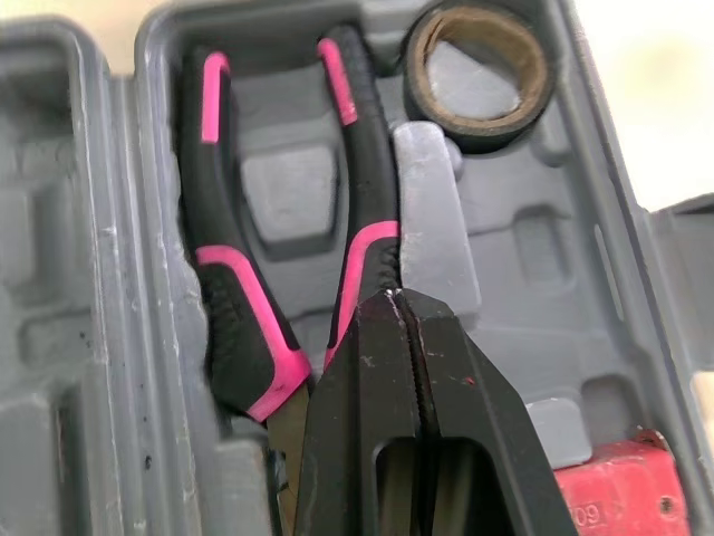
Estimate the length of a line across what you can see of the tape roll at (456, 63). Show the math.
Physical size ≈ 4.1 cm
Edge pixels: (411, 34), (538, 115)
Size in pixels = √((538 − 411)² + (115 − 34)²) = 151 px
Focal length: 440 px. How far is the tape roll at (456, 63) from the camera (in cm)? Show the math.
Distance from the camera = focal length × physical size ÷ size in pixels = 440 × 4.1 ÷ 151 = 11.9 cm
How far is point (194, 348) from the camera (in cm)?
10.6
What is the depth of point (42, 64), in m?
0.113
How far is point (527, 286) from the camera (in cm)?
11.4
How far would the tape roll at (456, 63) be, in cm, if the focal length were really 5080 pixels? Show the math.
Distance from the camera = focal length × physical size ÷ size in pixels = 5080 × 4.1 ÷ 151 = 137.9 cm
